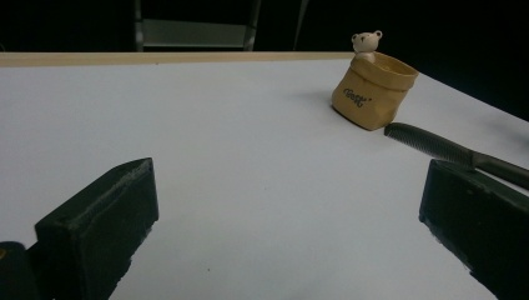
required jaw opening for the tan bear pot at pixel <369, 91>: 7.4 cm
